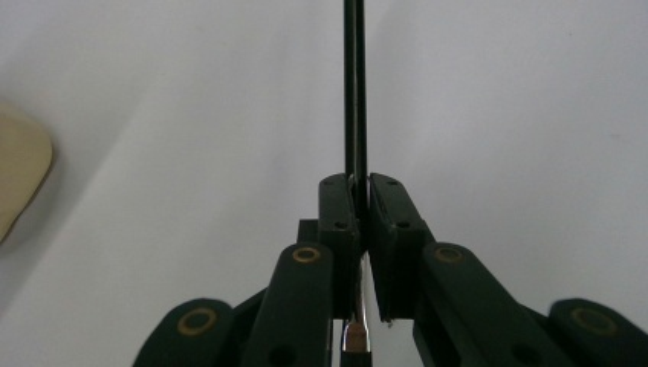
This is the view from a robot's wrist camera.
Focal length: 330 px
Query: What's the depth of the rod at [353, 92] in this frame?
Result: 3.7 inches
Query: What's nearer the camera in this picture, pixel [498, 43] or pixel [382, 309]?
Result: pixel [382, 309]
Query: Which is further off, pixel [226, 68] or pixel [584, 132]?
Result: pixel [226, 68]
Query: camera to pixel [540, 262] distance pls
Result: 5.7 inches
Query: Report the depth value at pixel [72, 285].
Result: 6.7 inches
Query: How far away does pixel [578, 71] sit from the point where this was shot?
Result: 6.0 inches
Query: Let me check the distance from the rod at [353, 92] to pixel [72, 285].
Result: 7.0 inches
